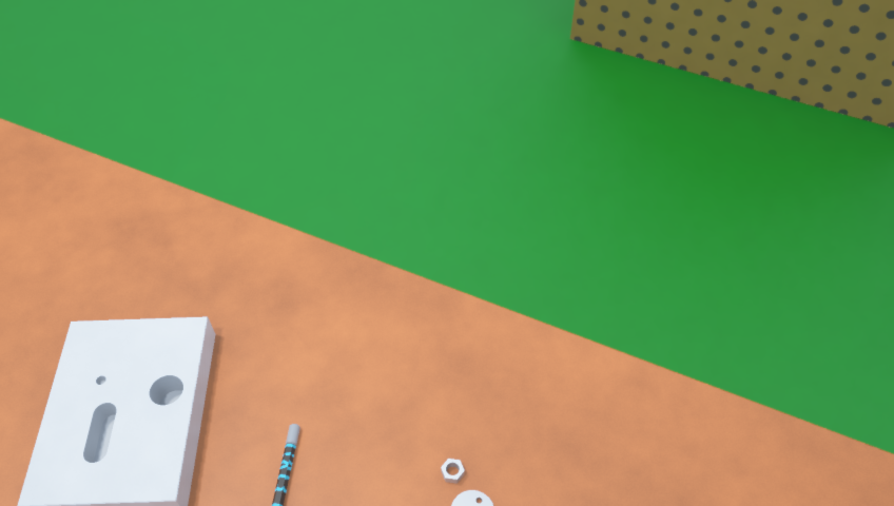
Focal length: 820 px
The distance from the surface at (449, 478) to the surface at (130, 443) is 19.9 cm.
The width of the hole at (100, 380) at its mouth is 0.7 cm.
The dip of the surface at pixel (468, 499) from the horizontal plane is 0 deg.
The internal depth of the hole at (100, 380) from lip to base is 0.5 cm.
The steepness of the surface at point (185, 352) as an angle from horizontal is 0 deg.
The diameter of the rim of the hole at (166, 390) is 2.2 cm.
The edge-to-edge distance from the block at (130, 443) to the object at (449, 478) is 15.7 cm.
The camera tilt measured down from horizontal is 53 deg.
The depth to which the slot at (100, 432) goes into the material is 1.7 cm.
